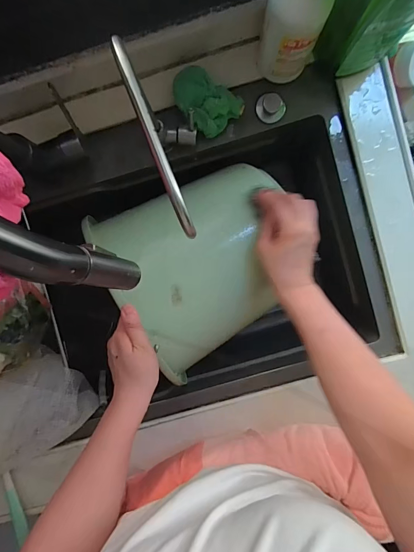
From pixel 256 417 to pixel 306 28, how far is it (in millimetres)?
519

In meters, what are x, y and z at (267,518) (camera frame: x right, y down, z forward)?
(0.046, 0.184, 0.261)

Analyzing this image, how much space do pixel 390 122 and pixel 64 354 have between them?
603 millimetres

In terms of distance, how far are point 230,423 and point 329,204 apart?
38.5 centimetres

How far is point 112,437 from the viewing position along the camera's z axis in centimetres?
38.5

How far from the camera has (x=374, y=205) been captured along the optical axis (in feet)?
1.652

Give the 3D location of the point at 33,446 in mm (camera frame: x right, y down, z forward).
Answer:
(-269, 264, 531)

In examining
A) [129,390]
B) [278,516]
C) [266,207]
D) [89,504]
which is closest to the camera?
[278,516]

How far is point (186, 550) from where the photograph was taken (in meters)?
0.247

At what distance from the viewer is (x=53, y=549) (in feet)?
1.058

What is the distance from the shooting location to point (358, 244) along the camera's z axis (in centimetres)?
52.0

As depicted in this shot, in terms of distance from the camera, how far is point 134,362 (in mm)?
413

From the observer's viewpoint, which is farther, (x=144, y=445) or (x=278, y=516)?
(x=144, y=445)

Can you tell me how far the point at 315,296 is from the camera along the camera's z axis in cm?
42.0

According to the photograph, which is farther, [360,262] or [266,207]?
[360,262]

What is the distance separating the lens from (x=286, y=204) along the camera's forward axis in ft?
1.463

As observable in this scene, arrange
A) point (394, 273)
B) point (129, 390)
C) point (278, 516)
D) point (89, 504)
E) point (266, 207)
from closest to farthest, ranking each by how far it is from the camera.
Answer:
point (278, 516), point (89, 504), point (129, 390), point (266, 207), point (394, 273)

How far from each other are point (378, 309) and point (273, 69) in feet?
1.241

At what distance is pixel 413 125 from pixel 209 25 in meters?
0.382

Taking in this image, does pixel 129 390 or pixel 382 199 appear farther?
pixel 382 199

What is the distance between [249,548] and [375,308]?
1.289ft

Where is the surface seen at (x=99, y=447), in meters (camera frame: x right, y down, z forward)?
(-0.119, 0.190, 0.379)

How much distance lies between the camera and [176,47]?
445 millimetres
